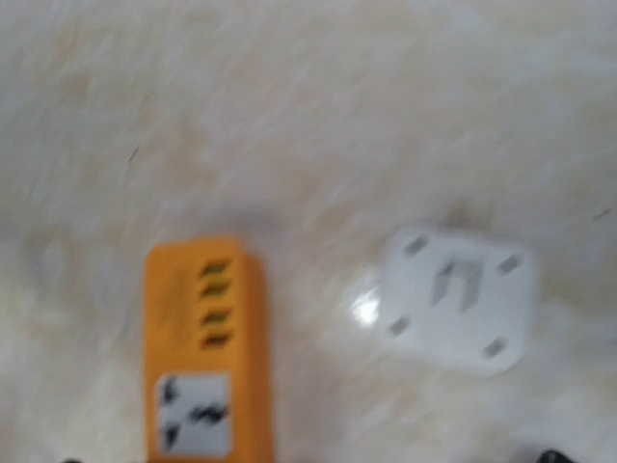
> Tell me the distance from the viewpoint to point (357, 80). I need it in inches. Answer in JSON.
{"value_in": 10.1}
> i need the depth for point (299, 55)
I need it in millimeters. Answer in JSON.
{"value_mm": 271}
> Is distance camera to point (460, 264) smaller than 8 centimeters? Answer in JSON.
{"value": false}
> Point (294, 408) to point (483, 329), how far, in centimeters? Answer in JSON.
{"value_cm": 9.1}
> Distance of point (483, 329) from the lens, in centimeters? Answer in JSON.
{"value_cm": 19.1}
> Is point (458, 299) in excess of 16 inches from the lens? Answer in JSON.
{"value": false}
